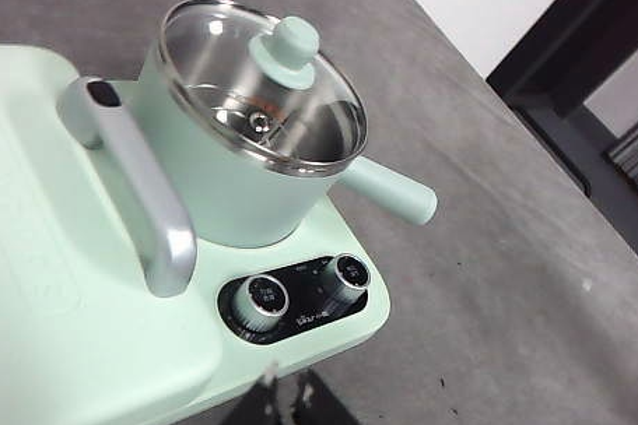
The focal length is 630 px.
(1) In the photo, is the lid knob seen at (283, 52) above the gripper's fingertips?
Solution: Yes.
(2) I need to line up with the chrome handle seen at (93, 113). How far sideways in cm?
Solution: Looks like 11.2 centimetres to the left.
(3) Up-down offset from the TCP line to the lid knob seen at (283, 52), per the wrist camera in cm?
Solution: That's 4.2 centimetres up, gripper frame.
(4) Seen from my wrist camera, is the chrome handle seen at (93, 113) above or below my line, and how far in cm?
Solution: Just 1.2 centimetres up.
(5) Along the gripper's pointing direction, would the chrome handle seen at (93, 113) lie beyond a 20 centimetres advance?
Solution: Yes
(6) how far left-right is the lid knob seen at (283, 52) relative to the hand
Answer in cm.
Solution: Roughly 0.5 centimetres to the left.
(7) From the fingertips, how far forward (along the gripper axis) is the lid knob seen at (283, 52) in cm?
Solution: 31.5 centimetres in the pointing direction.
